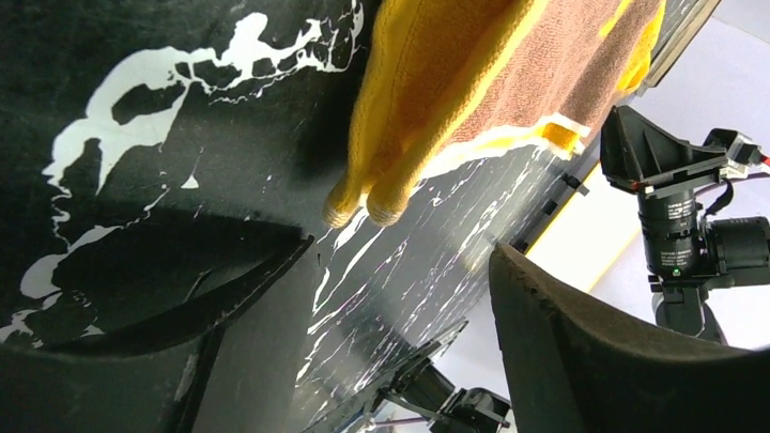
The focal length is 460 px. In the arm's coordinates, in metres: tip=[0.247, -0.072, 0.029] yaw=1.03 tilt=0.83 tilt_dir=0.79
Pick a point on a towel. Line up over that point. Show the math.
Towel: at (519, 18)
Going straight down, the gripper lands at: (353, 200)
Offset right in the image ≈ 0.040 m
Offset up in the image ≈ 0.064 m
Image right, in the arm's axes = (cos(yaw), sin(yaw)) = (cos(1.03), sin(1.03)) = (0.515, 0.857)
Image up, in the arm's axes = (-sin(yaw), cos(yaw)) = (-0.857, 0.515)
Move = offset right × image right + offset up × image up = 0.040 × (0.515, 0.857) + 0.064 × (-0.857, 0.515) = (-0.034, 0.067) m
Goal = tip + move = (0.247, -0.072) + (-0.034, 0.067) = (0.213, -0.005) m
Distance to move = √((-0.034)² + 0.067²) = 0.075 m
Lined up before moving (within 0.02 m)? 0.075 ≥ 0.02, so no
